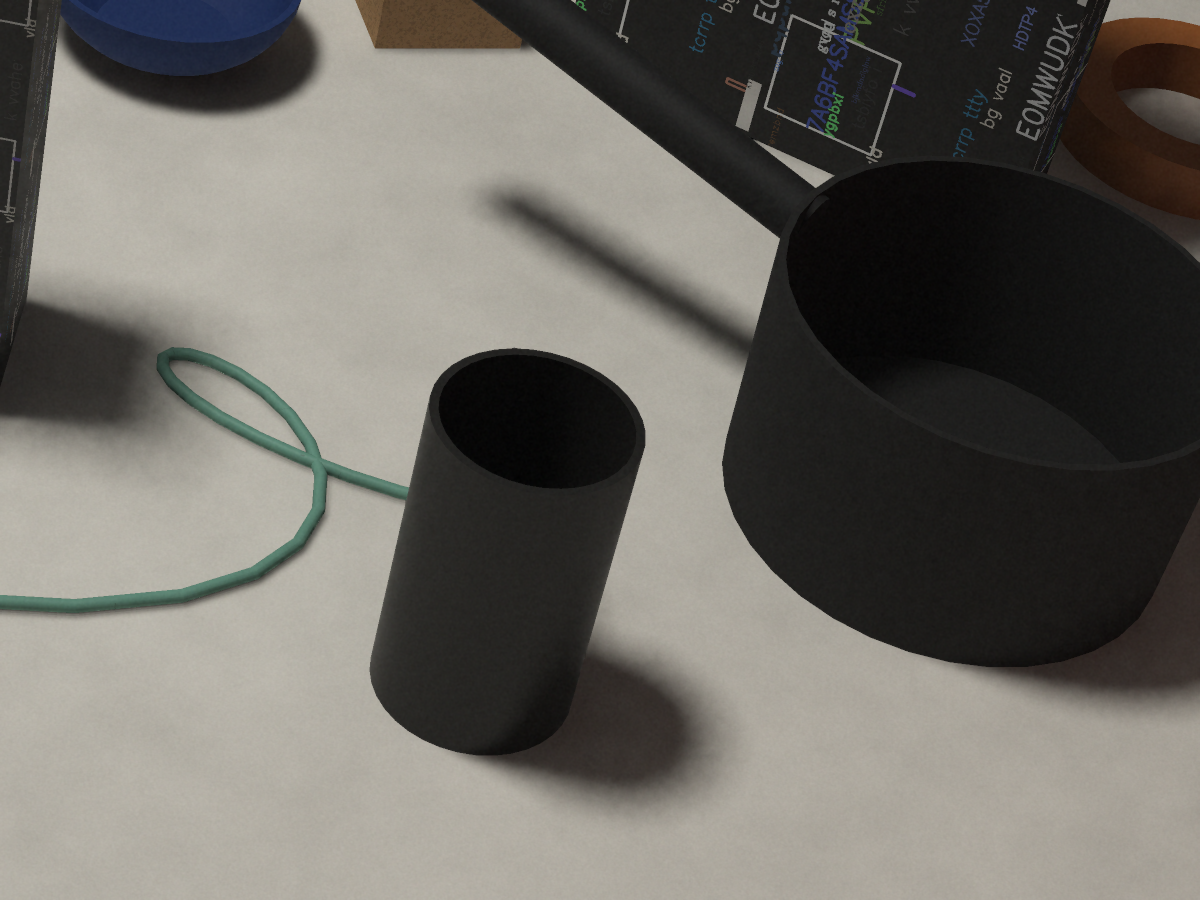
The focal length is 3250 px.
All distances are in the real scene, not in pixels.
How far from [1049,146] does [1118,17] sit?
6.87 inches

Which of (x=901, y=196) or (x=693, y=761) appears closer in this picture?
(x=693, y=761)

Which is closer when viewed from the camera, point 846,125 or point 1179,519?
point 1179,519

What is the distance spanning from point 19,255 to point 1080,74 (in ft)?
1.476

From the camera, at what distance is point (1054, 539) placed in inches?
42.71

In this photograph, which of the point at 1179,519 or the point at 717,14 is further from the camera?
the point at 717,14

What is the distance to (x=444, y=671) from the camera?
102.3 centimetres

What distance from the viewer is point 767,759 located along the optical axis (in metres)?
1.069

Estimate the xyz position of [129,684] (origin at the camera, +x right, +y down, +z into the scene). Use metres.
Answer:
(-0.150, 0.075, 1.035)

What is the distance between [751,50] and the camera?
4.310 feet

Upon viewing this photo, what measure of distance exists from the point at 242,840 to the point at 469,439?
14.6 cm

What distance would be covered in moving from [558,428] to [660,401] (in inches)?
6.54

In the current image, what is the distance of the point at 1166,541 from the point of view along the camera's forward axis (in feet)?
3.685

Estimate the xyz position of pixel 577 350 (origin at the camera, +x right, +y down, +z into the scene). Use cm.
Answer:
(-0.8, -3.7, 121.0)

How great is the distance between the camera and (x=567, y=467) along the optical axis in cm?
104.2

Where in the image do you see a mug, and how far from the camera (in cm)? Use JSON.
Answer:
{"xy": [504, 549], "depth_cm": 98.5}

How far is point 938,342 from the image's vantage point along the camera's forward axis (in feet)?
4.062

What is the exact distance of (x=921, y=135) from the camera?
130.0cm
